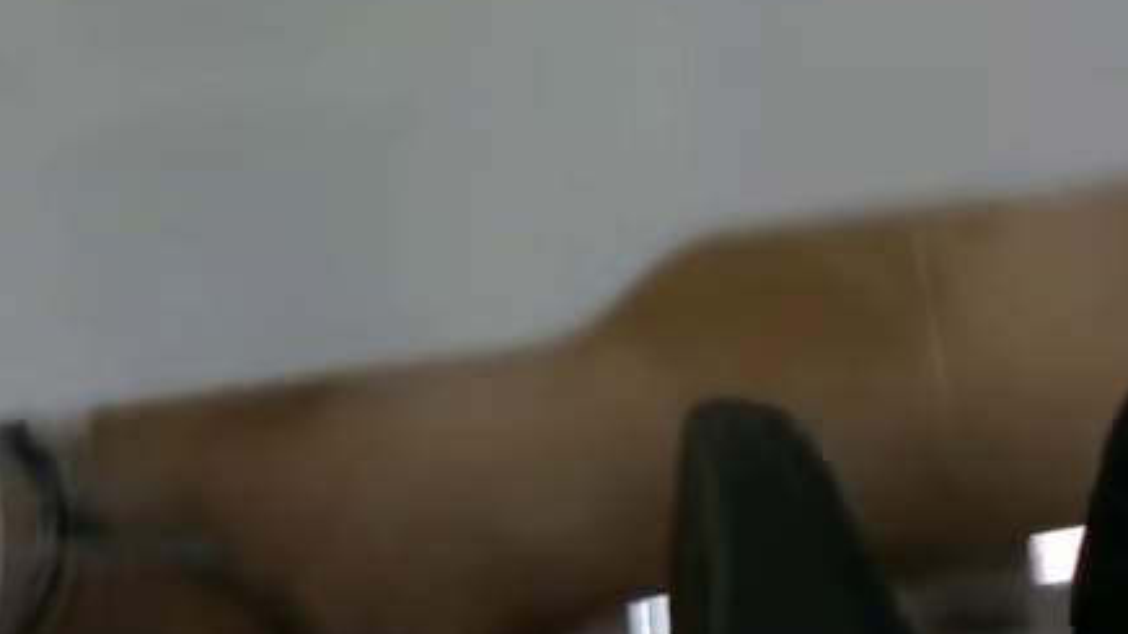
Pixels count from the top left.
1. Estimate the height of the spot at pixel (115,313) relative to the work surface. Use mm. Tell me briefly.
Measured up from the work surface, the spot at pixel (115,313) is at 0 millimetres.
